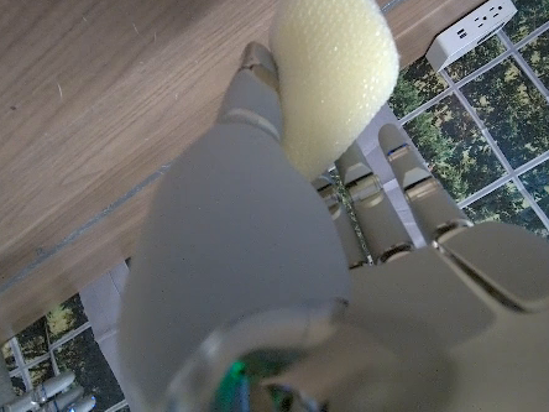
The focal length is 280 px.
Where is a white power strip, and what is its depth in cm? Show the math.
Position in the image: (472, 30)
Endpoints: (461, 18), (479, 44)
Apparent size = √((479 − 461)² + (44 − 18)²) = 32 px
True size ≈ 5.6 cm
Distance from the camera = focal length × true size ÷ apparent size = 280 × 5.6 ÷ 32 = 49.0 cm
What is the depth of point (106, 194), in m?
0.355
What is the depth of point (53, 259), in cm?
44.0
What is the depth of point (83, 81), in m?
0.197
